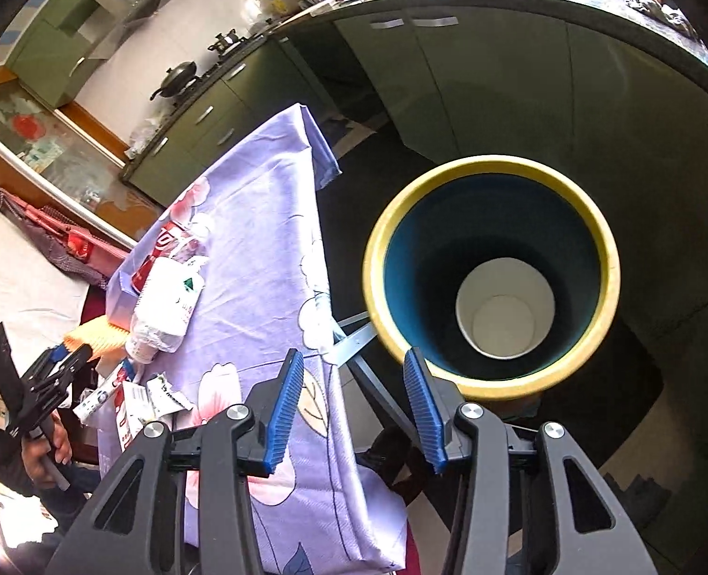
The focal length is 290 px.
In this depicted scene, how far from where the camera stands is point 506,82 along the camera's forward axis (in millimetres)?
399

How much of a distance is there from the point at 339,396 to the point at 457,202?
0.774 feet

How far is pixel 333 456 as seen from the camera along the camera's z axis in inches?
6.46

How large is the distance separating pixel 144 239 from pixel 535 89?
0.83 m

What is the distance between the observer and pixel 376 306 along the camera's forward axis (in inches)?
9.67

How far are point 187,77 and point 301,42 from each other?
0.89 metres

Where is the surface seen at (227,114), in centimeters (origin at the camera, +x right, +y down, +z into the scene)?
(-77.1, -105.8, 140.7)

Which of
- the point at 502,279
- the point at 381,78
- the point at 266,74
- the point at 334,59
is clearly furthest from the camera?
the point at 266,74

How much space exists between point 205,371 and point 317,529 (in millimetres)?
186

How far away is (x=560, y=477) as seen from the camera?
0.152 ft

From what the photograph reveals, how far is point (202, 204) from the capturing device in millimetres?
414

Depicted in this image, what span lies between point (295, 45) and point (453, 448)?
164.5 centimetres

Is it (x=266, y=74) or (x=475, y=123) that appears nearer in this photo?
(x=475, y=123)

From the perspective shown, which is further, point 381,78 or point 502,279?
point 381,78

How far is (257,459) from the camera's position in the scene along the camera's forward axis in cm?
6.3

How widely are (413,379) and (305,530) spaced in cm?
15.3

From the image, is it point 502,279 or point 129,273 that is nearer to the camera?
point 502,279

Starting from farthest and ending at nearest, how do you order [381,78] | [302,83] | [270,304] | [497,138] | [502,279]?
1. [302,83]
2. [381,78]
3. [497,138]
4. [502,279]
5. [270,304]

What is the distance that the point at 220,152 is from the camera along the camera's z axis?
1.56m

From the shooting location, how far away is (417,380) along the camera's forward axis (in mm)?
99

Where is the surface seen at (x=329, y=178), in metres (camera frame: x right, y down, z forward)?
(-0.048, -0.216, 0.544)

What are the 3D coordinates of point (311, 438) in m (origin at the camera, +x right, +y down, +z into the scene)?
(-0.029, 0.103, 0.177)

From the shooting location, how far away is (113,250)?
3.443 ft
